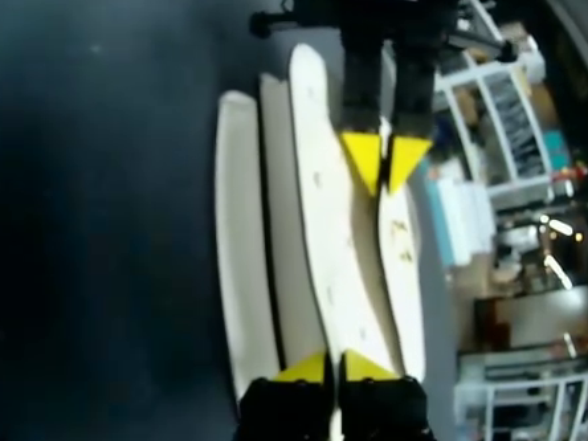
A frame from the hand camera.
- Give the depth of the spot at (548, 199) relative to the camera.
A. 2100 mm
B. 1133 mm
C. 611 mm
D. 3893 mm
- A. 2100 mm
- In this picture, how far from the camera is the spot at (476, 80)?
A. 8449 mm
B. 1042 mm
C. 2093 mm
D. 4205 mm
- C. 2093 mm
- Compared with the spot at (168, 146), is the spot at (400, 245) closer to the camera?
A. No
B. Yes
- A. No
- depth from camera for the spot at (510, 350)
A. 3399 mm
B. 4982 mm
C. 2319 mm
- C. 2319 mm
- Of the spot at (228, 396) and the spot at (362, 103), is the latter farther from the camera?
A. No
B. Yes
- B. Yes
